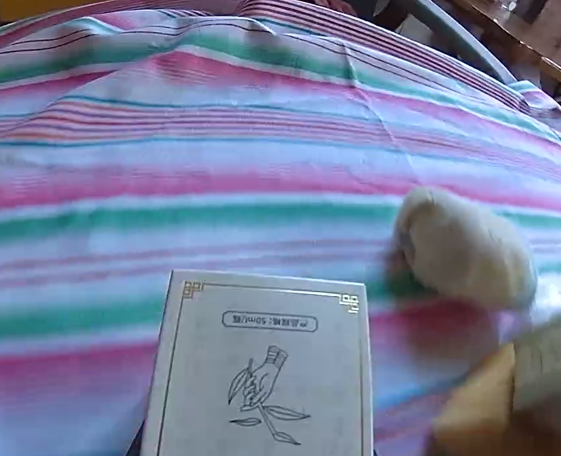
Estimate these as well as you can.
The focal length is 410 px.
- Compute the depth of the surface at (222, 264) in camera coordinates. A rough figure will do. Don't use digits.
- one hundred sixty-eight millimetres
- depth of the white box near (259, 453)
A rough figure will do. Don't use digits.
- seventy-seven millimetres
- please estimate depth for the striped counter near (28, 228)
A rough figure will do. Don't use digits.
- one hundred forty-nine millimetres
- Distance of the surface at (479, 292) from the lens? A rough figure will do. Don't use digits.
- one hundred seventy-five millimetres
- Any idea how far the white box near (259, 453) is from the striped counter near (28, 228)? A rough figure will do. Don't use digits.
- one hundred thirty-six millimetres
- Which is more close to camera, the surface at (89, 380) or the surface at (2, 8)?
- the surface at (89, 380)
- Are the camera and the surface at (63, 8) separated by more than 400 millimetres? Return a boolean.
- true
